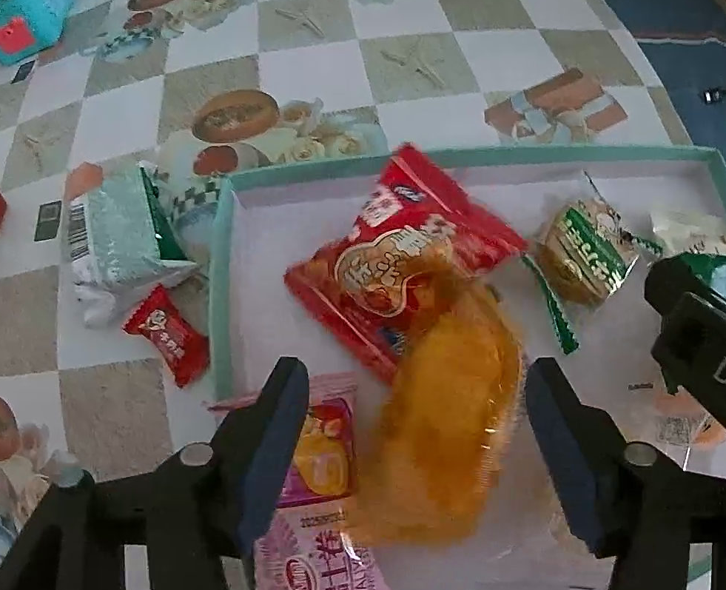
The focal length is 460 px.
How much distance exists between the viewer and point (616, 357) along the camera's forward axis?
0.200 meters

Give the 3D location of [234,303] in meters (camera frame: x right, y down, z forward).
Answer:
(-0.059, 0.004, 0.203)

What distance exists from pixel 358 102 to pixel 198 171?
0.100 m

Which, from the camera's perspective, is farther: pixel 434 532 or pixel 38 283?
pixel 38 283

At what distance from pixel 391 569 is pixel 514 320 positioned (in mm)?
129

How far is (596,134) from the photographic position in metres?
0.243

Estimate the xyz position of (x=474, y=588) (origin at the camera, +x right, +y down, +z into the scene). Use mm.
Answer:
(46, 137, 174)

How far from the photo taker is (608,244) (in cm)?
19.7

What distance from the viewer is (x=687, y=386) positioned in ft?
0.290

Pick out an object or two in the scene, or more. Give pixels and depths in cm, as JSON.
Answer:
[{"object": "green-rimmed tray", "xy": [220, 260], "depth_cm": 19.3}, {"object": "orange packet", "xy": [454, 431], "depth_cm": 15.1}]

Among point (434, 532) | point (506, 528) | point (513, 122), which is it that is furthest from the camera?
point (513, 122)

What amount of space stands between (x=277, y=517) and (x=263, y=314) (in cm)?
9.6

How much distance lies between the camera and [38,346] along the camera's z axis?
0.680 feet

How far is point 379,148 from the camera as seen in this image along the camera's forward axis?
23.8 cm

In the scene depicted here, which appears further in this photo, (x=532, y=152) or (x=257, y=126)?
(x=257, y=126)

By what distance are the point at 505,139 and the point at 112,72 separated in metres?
0.274

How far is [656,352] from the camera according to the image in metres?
0.095

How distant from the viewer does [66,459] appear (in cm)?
19.0
